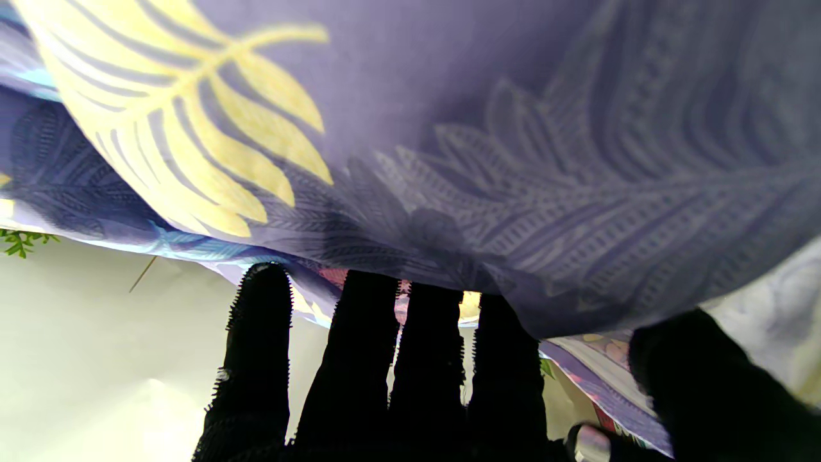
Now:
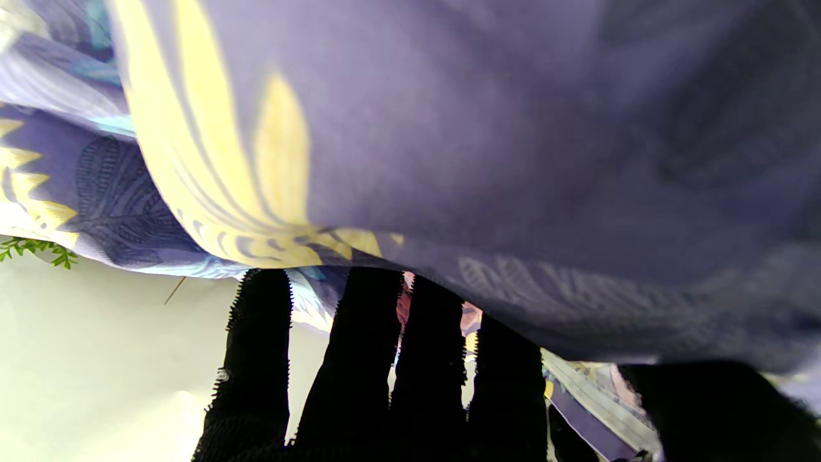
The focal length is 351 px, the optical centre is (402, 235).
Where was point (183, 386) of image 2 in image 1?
[151, 375]
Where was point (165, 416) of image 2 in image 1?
[133, 405]
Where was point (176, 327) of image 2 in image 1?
[142, 315]
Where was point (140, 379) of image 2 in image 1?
[105, 369]
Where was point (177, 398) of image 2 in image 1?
[147, 386]
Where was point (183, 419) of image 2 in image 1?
[153, 408]
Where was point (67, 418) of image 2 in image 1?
[28, 410]
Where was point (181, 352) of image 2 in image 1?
[148, 340]
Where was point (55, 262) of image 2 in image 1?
[9, 251]
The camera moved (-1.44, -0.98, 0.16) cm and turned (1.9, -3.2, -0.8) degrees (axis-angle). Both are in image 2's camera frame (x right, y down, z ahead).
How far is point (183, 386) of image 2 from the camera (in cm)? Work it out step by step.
In image 1: (151, 375)
Lens distortion: small
With the camera's turn undone = (151, 375) rotated by (-1.9, 3.2, 0.8) degrees = (175, 380)
Disparity in x = 175 - 183 = -8 px, too small to triangulate
Estimated depth ≈ 52.7 cm
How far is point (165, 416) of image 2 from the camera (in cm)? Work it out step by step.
In image 1: (133, 405)
Lens distortion: small
With the camera's turn undone = (133, 405) rotated by (-1.9, 3.2, 0.8) degrees = (157, 409)
Disparity in x = 157 - 165 = -8 px, too small to triangulate
Estimated depth ≈ 50.8 cm
